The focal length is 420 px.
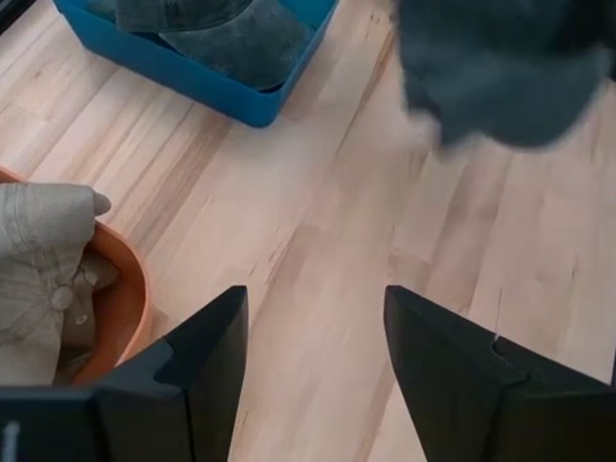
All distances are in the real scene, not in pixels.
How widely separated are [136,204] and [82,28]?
0.647 feet

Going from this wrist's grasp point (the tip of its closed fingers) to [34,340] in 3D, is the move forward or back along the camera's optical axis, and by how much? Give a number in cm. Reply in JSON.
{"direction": "forward", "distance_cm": 13.9}

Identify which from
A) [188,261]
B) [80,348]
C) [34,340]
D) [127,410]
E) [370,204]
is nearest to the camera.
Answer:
[127,410]

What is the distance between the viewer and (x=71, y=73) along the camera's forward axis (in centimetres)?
43.1

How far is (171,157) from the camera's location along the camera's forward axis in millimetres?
416

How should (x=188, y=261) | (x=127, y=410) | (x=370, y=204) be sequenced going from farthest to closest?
(x=370, y=204) → (x=188, y=261) → (x=127, y=410)

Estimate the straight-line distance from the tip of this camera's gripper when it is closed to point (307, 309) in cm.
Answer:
28.1

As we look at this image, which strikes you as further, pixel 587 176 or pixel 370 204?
pixel 587 176

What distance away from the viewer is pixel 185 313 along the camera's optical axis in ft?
1.20

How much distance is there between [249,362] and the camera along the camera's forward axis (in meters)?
0.36

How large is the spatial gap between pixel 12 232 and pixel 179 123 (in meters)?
0.25

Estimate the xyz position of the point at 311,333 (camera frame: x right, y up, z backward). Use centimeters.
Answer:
(0.2, -9.3, -38.0)

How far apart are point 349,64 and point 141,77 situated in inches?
9.51

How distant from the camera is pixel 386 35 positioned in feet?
1.75

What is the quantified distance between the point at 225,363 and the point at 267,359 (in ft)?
0.98

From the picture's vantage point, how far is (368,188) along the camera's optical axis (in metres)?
0.45

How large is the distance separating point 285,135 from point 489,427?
1.351 ft

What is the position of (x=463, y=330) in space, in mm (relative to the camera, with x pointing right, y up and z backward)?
(29, -19, -80)

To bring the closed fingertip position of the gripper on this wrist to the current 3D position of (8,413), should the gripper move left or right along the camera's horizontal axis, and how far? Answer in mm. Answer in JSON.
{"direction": "left", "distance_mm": 28}

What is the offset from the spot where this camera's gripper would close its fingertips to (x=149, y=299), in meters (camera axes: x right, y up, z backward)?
(-0.099, -0.022, -0.137)

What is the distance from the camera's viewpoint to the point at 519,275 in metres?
0.44

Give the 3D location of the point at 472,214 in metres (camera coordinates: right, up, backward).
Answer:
(0.176, 0.017, -0.458)

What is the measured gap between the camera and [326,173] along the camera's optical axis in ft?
1.45

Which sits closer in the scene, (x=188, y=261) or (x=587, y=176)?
(x=188, y=261)

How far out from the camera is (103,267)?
296 millimetres

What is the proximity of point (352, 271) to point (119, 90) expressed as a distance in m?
0.31

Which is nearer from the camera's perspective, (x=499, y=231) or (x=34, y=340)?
(x=34, y=340)
